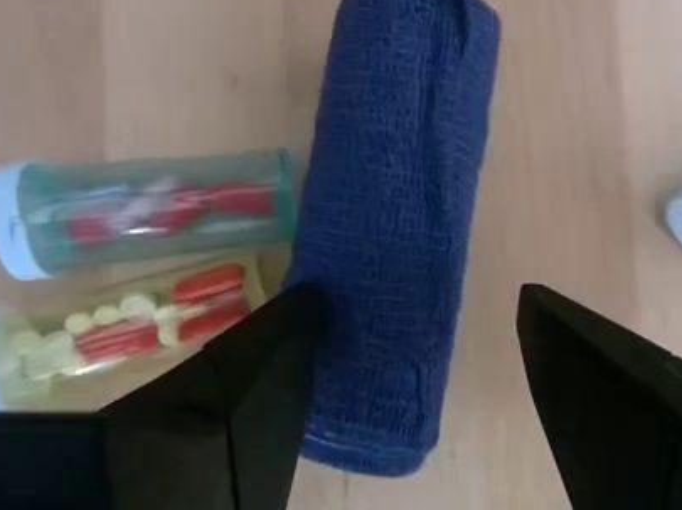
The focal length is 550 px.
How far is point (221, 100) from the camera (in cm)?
13.9
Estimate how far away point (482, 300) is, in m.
0.146
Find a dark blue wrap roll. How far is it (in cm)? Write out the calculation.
Location: (386, 209)
Opposite edges: (301, 205), (467, 232)
Size in the image = √((467 − 301)² + (232 − 205)²) = 168 px
Physical size ≈ 3.2 cm
Depth = focal length × physical size / size in the image = 550 × 3.2 / 168 = 10.5 cm
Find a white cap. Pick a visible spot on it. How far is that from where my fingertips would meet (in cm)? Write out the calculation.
Where the fingertips would meet: at (413, 308), depth ≈ 11.0 cm
White cap: at (0, 191), depth ≈ 11.5 cm
Ahead = object depth − fingertip depth = 11.5 − 11.0 = 0.5 cm
Right of the fingertips ≈ -8.7 cm
Down from the fingertips ≈ -2.4 cm
Straight-line distance = √(ahead² + right² + down²) = √(0.5² + (-8.7)² + (-2.4)²) = 9.0 cm
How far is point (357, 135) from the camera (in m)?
0.102
